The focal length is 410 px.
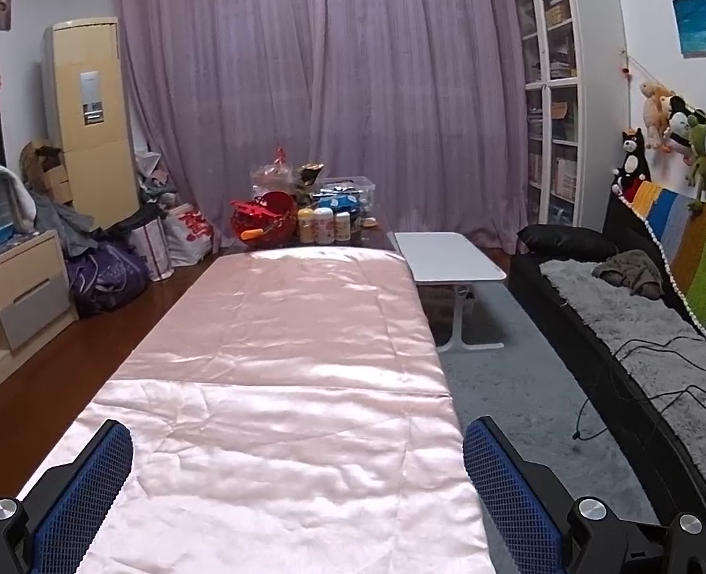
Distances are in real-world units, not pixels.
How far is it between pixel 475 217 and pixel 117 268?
2108 mm

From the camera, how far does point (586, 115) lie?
1.599 metres

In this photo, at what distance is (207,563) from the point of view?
0.300m

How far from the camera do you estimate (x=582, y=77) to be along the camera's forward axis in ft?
5.035

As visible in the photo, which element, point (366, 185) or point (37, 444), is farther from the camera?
point (366, 185)

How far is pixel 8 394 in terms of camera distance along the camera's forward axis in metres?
1.117

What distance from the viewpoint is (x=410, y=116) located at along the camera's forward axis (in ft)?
7.582

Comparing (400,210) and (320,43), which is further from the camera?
(400,210)

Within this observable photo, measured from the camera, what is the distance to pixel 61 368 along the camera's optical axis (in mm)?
1304

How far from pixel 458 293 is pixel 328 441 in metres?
0.967

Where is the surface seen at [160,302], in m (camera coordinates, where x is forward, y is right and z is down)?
(1.889, -0.954, 0.071)

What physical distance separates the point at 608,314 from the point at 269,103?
2.121 m

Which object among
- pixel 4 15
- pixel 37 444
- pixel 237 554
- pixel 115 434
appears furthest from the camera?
pixel 4 15

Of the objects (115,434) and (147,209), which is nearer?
(115,434)

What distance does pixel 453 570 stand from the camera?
299mm

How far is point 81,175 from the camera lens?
1.869m

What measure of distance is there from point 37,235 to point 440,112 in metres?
2.274

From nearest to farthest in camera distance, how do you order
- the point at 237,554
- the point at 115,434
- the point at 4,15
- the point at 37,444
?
the point at 115,434 < the point at 237,554 < the point at 37,444 < the point at 4,15

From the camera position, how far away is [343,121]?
232.0 cm

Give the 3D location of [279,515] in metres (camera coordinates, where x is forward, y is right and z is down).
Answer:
(0.363, -0.068, 0.229)

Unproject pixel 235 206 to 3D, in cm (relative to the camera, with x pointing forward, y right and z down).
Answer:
(125.5, -36.7, -26.0)

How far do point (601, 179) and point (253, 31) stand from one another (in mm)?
2110

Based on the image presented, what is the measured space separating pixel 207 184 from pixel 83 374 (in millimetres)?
1597
